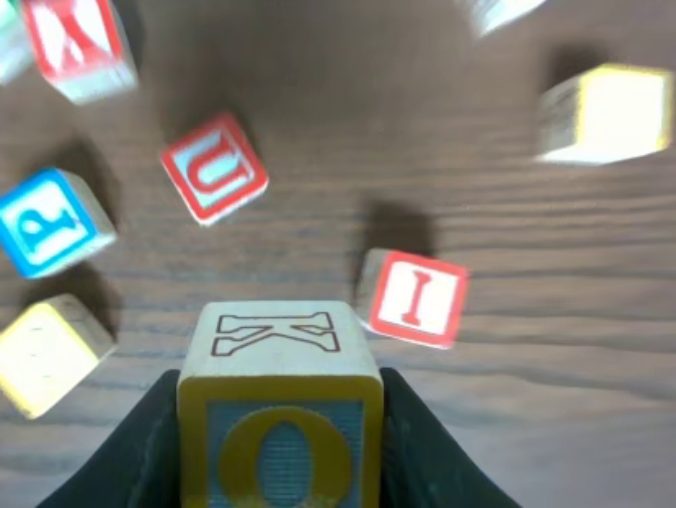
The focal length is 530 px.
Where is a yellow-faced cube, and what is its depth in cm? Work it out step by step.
Location: (38, 360)
Edges: (16, 319), (75, 384)
Size in the image = √((75 - 16)² + (384 - 319)²) = 88 px
Physical size ≈ 3.1 cm
Distance from the camera = focal length × physical size / size in the image = 530 × 3.1 / 88 = 18.7 cm
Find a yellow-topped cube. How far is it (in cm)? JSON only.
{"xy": [608, 110], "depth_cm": 19.8}
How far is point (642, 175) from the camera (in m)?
0.229
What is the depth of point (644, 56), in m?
0.232
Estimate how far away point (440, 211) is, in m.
0.224
